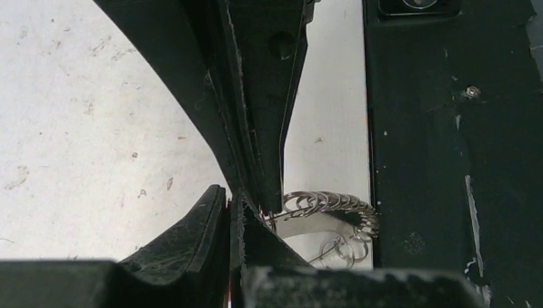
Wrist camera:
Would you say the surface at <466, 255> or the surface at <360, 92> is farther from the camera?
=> surface at <360, 92>
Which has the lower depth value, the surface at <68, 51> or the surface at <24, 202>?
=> surface at <24, 202>
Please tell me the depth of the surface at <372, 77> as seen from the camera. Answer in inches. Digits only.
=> 13.4
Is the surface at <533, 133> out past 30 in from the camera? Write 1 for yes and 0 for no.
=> 0
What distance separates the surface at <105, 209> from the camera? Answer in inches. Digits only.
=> 12.3
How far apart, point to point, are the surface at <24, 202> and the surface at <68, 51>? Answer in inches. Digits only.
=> 6.6
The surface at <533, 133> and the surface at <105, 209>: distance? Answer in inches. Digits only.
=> 13.1
